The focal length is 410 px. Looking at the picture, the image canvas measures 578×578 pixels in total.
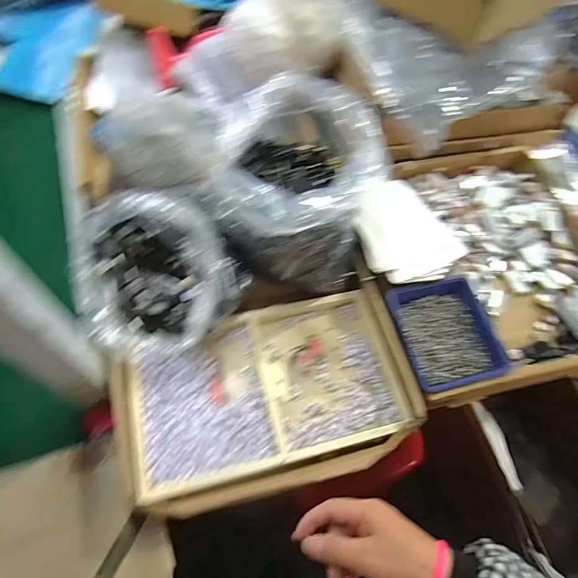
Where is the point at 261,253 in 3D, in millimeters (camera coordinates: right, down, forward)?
(-35, -44, 513)

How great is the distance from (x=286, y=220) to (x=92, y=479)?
0.369 meters

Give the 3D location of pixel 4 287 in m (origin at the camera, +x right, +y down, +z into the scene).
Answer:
(-0.202, -0.001, 0.289)

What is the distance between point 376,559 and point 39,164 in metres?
0.823

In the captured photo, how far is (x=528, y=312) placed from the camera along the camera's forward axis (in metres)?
0.601

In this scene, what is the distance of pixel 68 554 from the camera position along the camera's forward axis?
0.436 metres

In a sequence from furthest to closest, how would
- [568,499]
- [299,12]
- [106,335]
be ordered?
1. [568,499]
2. [299,12]
3. [106,335]

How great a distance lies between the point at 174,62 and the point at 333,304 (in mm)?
521

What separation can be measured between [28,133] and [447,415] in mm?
1041

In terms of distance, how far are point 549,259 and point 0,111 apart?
934 mm

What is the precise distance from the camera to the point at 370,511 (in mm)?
347

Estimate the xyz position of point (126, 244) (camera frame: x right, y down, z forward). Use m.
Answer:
(-0.215, -0.059, 0.538)

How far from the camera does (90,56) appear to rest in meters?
0.753

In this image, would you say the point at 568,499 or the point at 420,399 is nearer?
the point at 420,399

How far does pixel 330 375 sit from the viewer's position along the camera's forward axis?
0.538 meters

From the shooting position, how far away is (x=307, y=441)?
49.5 cm

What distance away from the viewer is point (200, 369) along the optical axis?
0.523 meters

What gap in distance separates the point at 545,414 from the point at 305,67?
1071mm

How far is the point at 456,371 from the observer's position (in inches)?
20.70

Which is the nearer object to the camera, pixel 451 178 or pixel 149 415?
pixel 149 415

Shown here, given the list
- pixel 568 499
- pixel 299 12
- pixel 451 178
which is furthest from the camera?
pixel 568 499

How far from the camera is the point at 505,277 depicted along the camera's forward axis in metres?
0.628
